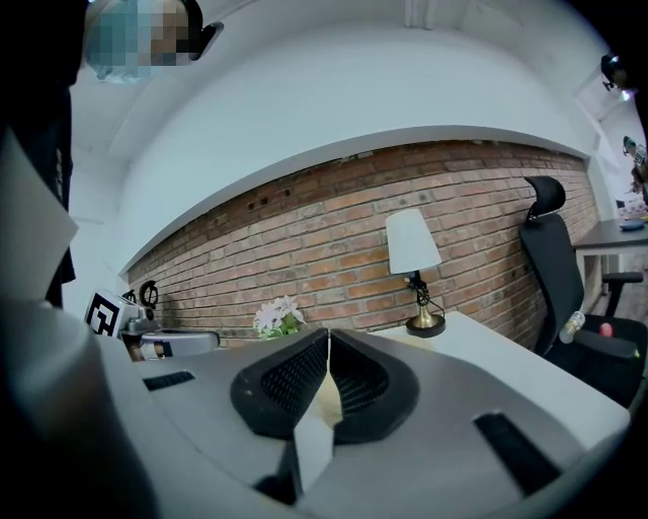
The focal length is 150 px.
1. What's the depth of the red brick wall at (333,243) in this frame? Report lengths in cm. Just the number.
59.1
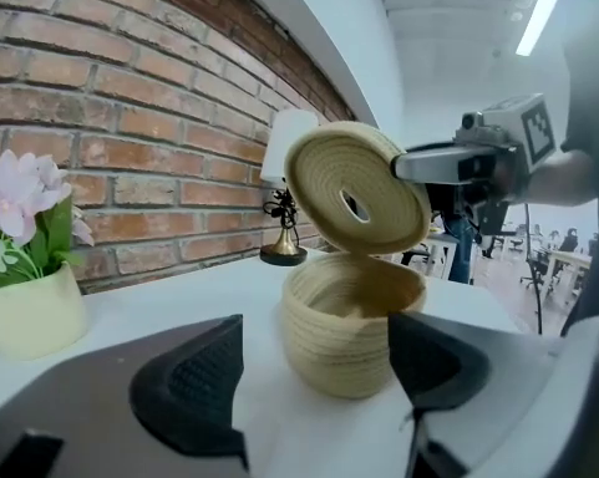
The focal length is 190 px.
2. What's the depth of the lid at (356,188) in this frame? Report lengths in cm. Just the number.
21.2
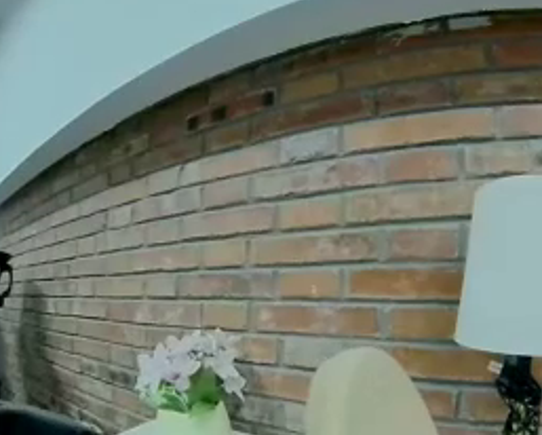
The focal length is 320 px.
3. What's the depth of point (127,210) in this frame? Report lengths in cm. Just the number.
83.0
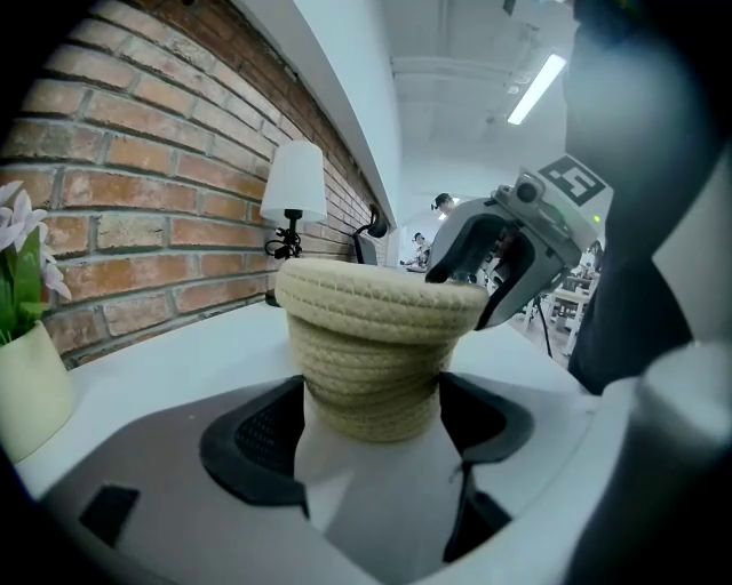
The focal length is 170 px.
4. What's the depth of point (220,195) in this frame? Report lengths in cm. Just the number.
25.8
